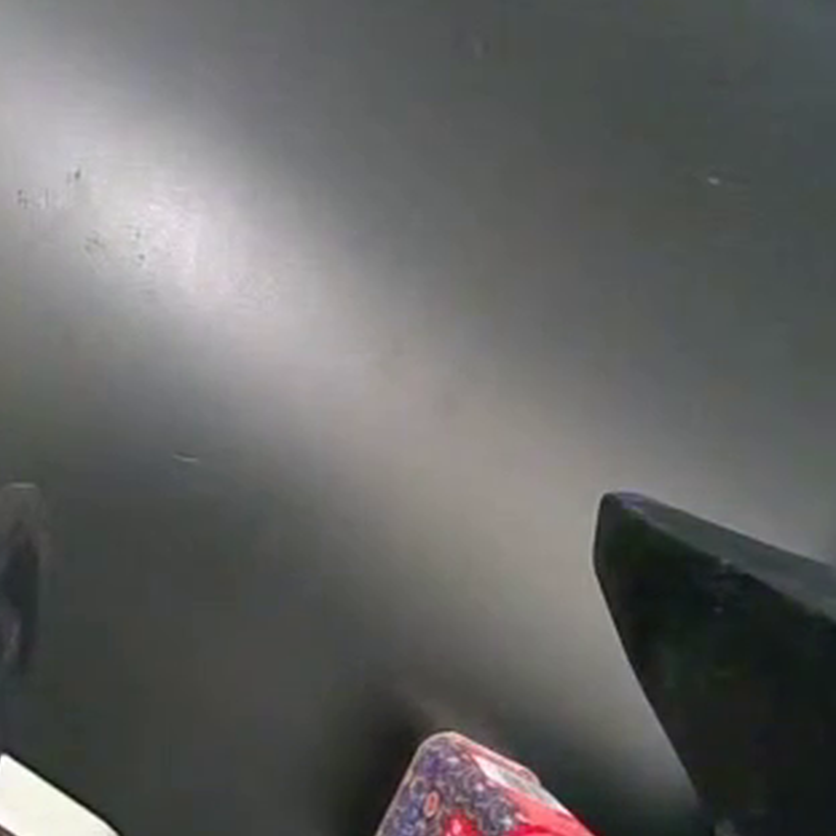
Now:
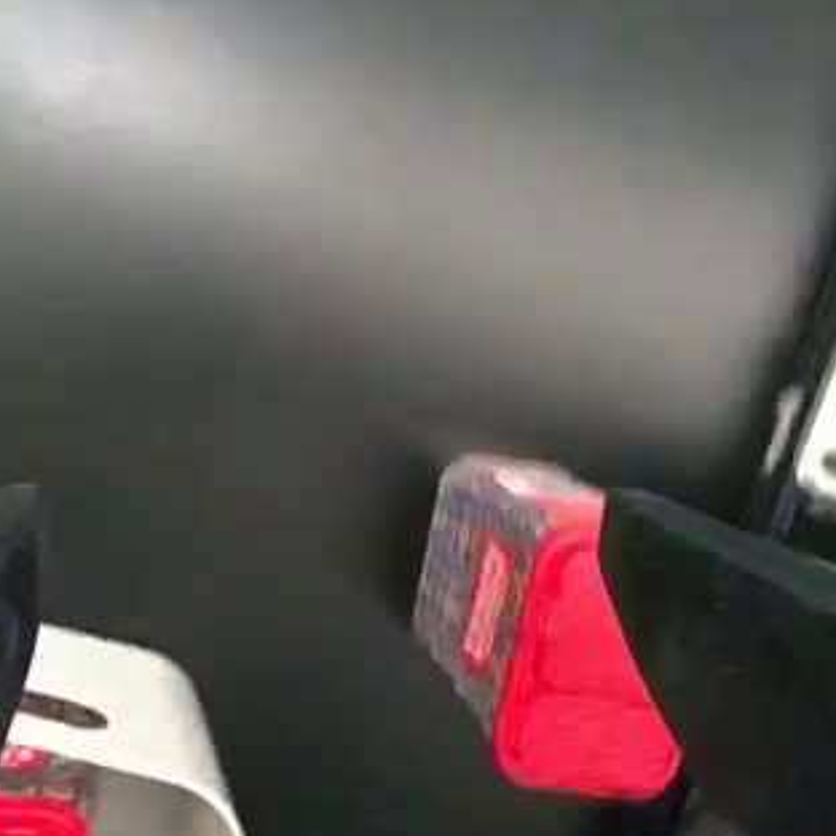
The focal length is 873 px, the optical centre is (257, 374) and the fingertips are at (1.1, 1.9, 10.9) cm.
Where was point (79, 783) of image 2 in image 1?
out of view
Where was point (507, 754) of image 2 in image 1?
out of view
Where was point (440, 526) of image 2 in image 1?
[410, 786]
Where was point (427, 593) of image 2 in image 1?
out of view
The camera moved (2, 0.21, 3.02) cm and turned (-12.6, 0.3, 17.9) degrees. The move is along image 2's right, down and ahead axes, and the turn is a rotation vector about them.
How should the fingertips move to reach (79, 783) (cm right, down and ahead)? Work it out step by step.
In image 1: out of view, so can't triangulate
Depth ≈ 21.2 cm
Right of the camera = (x - centre x) * depth / focal length = (79 - 257) * 21.2 / 873 = -4.3 cm
Down from the camera = (y - centre y) * depth / focal length = (783 - 374) * 21.2 / 873 = 9.9 cm
Offset = (right, down, depth) - fingertips = (-4.3, 9.9, 21.2) - (1.1, 1.9, 10.9) = (-5.4, 8.0, 10.3) cm
Between the fingers? no
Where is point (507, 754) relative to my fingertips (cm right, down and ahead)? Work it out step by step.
In image 1: out of view, so can't triangulate
Depth ≈ 21.2 cm
Right of the camera = (x - centre x) * depth / focal length = (507 - 257) * 21.2 / 873 = 6.1 cm
Down from the camera = (y - centre y) * depth / focal length = (754 - 374) * 21.2 / 873 = 9.2 cm
Offset = (right, down, depth) - fingertips = (6.1, 9.2, 21.2) - (1.1, 1.9, 10.9) = (5.0, 7.3, 10.3) cm
Between the fingers? no
